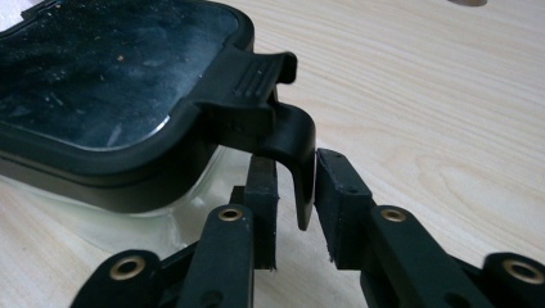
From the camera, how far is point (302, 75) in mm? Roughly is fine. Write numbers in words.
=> two hundred fourteen millimetres
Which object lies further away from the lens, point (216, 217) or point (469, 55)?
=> point (469, 55)
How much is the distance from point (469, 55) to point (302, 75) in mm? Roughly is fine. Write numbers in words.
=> one hundred fifty-one millimetres
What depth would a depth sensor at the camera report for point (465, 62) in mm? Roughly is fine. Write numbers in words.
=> two hundred thirty-three millimetres
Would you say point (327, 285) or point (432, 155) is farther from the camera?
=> point (432, 155)
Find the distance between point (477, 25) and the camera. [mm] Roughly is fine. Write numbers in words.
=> two hundred seventy-two millimetres
